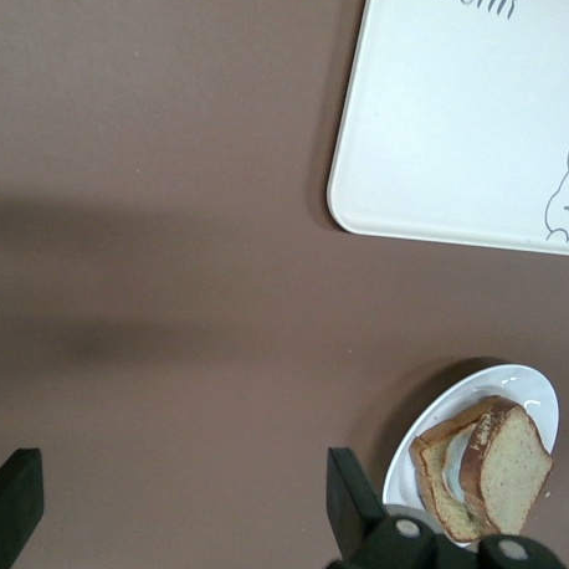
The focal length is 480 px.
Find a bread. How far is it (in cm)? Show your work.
Pixel: (506, 464)
Endpoints: (478, 517), (529, 416)
Size in the image = √((529 − 478)² + (517 − 416)²) = 113 px
True size ≈ 10.7 cm
Distance from the camera = focal length × true size / size in the image = 480 × 10.7 / 113 = 45.5 cm
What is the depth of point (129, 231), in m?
0.321
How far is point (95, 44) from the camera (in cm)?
28.0
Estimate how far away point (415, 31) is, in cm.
34.8
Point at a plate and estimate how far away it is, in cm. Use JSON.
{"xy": [519, 383], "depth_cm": 47.3}
